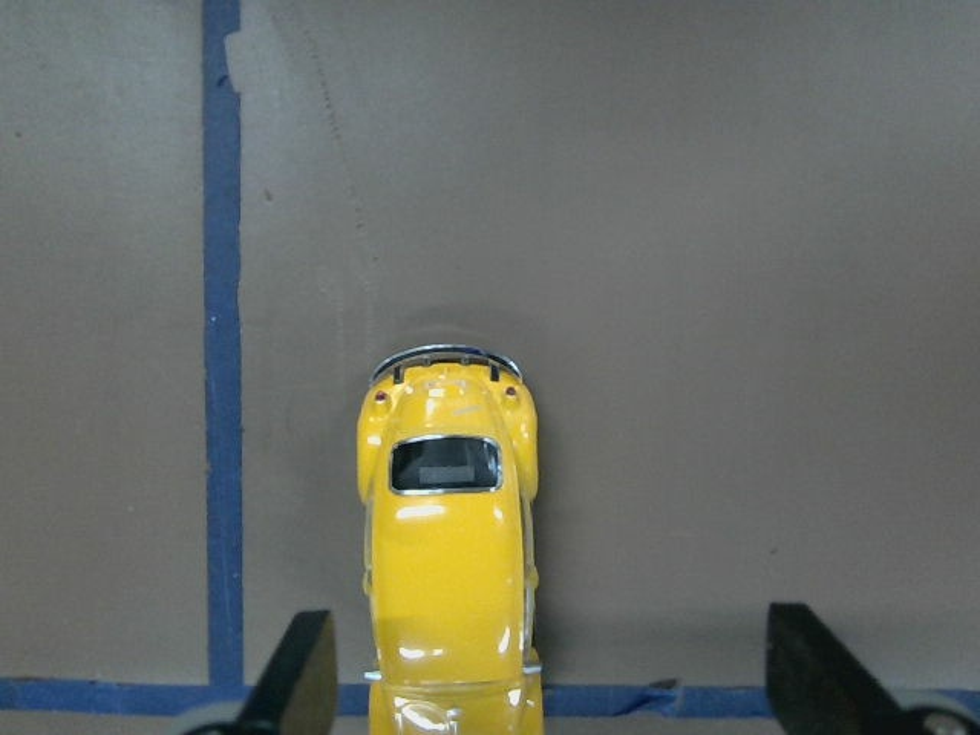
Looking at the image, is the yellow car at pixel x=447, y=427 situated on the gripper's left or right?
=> left
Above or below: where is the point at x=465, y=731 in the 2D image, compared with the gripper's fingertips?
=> Below
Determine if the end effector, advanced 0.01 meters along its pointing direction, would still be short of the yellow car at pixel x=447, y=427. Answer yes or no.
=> Yes
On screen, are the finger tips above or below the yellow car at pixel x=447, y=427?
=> Below
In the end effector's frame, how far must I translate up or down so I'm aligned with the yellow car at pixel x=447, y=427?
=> Up 0.042 meters
